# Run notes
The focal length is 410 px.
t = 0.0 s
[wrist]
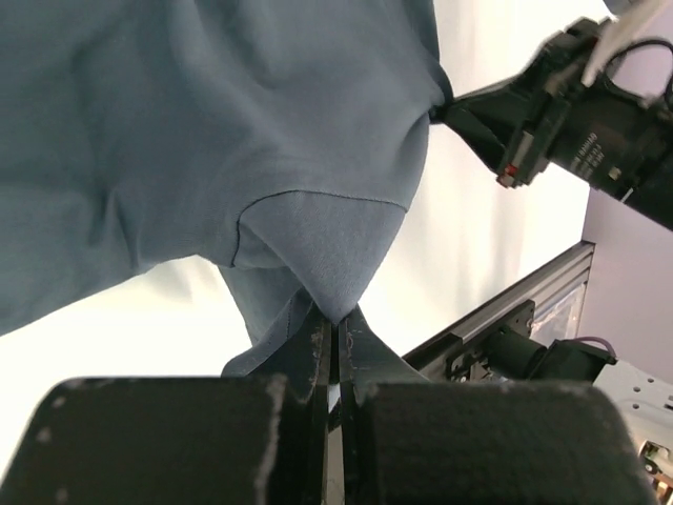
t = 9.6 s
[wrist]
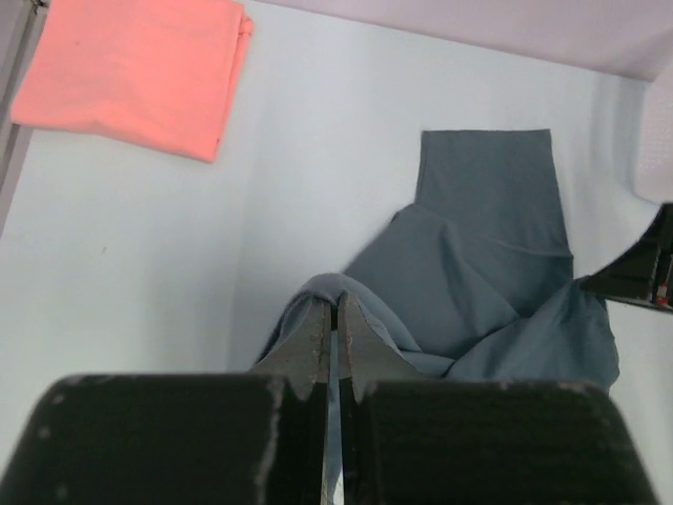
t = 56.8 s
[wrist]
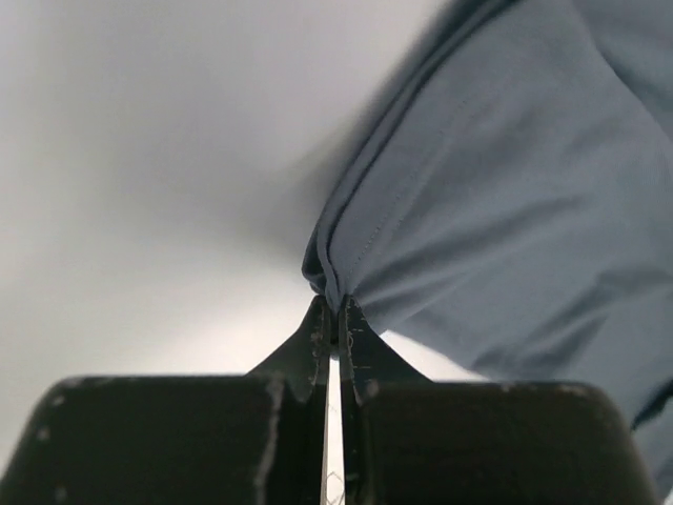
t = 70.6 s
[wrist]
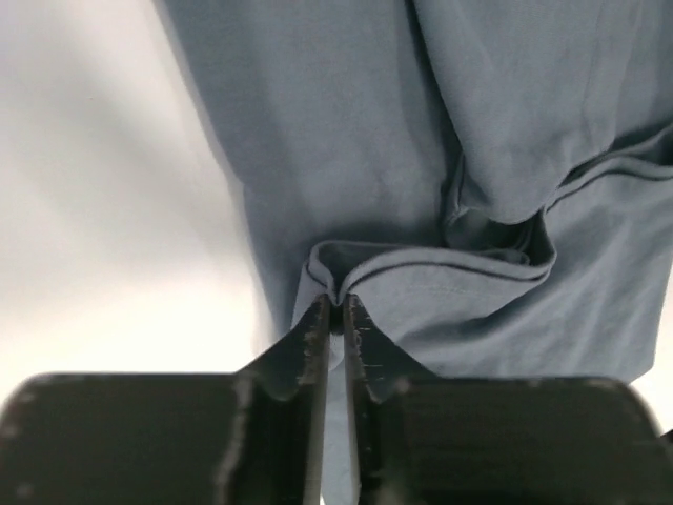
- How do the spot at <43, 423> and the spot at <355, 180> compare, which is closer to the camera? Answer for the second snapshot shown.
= spot at <43, 423>
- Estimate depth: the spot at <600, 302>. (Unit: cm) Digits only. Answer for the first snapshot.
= 75.0
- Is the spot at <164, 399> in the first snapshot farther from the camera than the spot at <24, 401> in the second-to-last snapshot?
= no
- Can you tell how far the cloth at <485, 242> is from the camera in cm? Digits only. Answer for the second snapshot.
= 52.8
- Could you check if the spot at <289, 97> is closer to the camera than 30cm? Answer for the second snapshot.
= no
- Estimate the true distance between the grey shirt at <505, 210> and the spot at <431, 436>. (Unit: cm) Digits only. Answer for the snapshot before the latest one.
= 18.0
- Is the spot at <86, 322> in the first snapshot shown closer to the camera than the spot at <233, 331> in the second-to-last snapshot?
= no
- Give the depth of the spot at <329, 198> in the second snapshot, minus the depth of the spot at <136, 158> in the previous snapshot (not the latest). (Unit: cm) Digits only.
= 38.7
